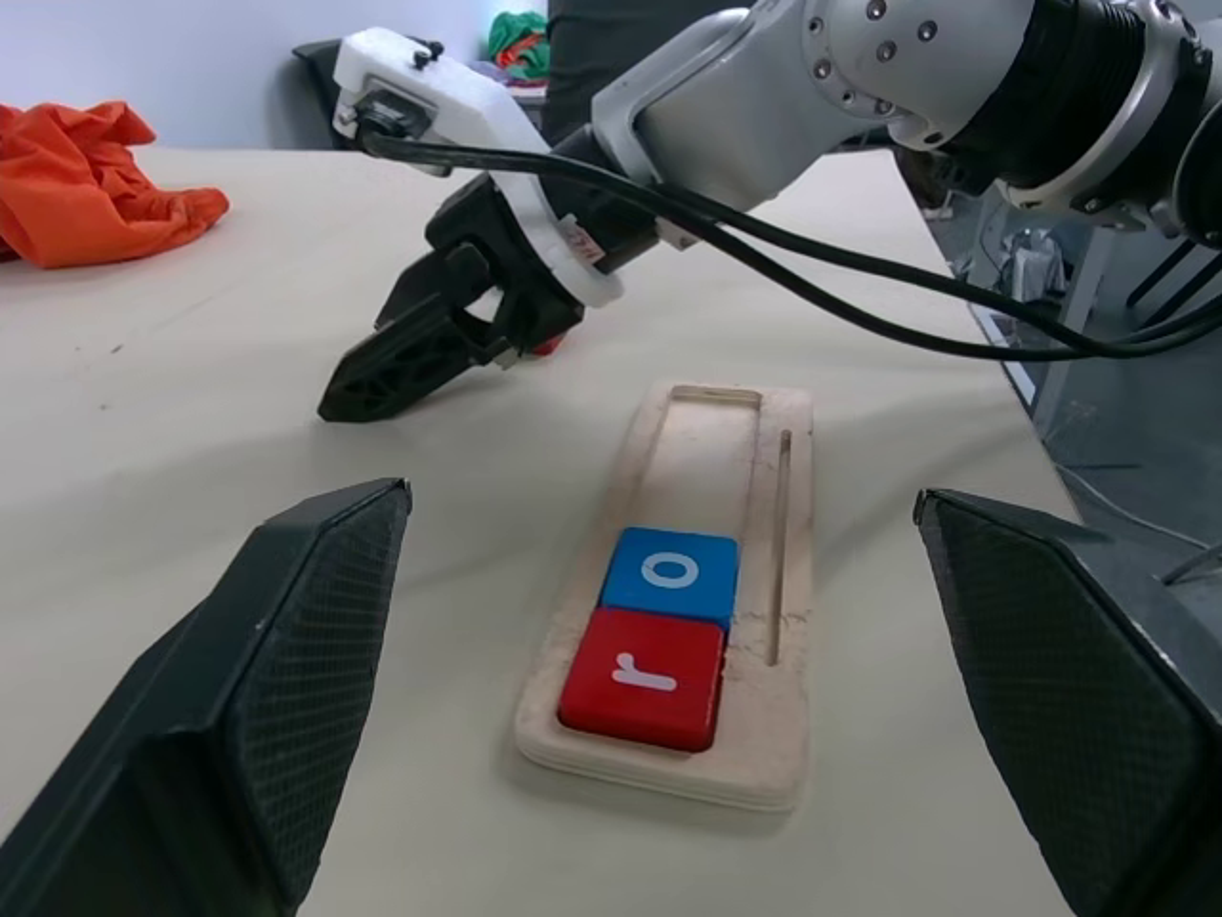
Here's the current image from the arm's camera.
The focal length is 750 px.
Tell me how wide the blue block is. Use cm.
3.1
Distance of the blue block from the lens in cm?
18.8
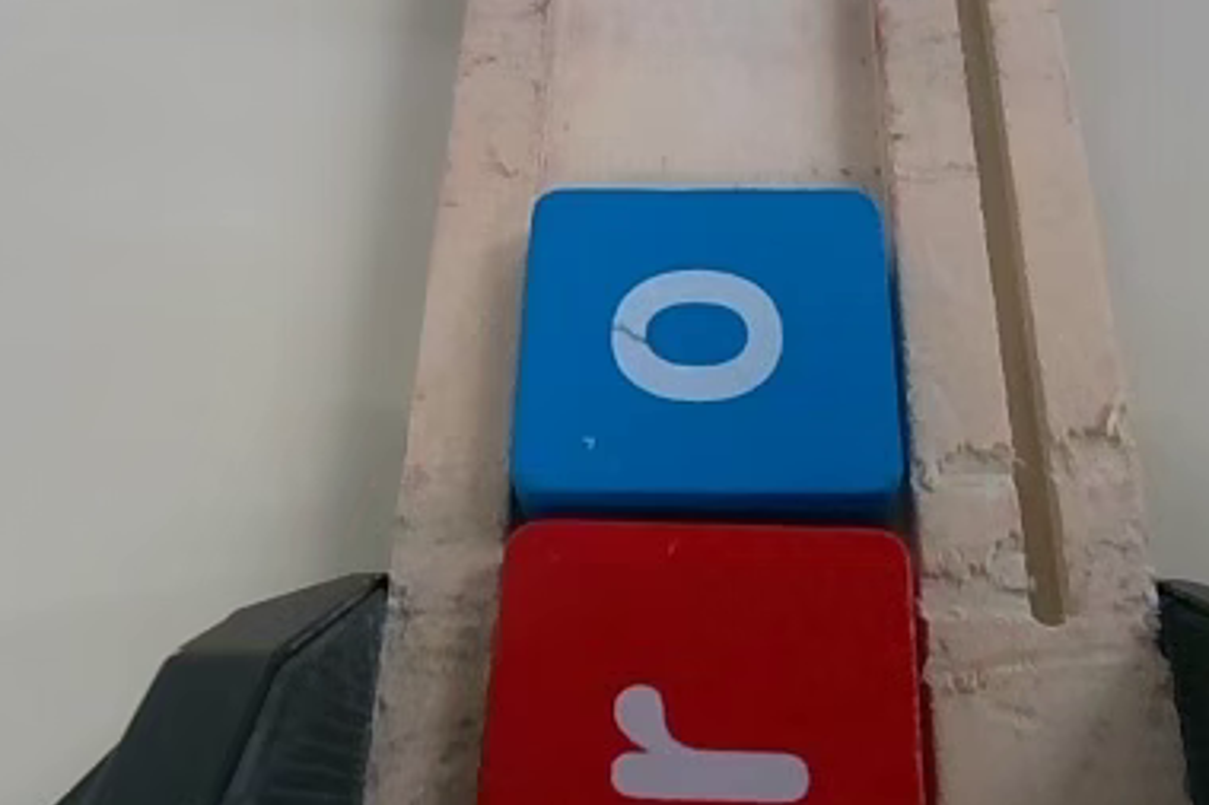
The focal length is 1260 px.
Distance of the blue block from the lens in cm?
10.4
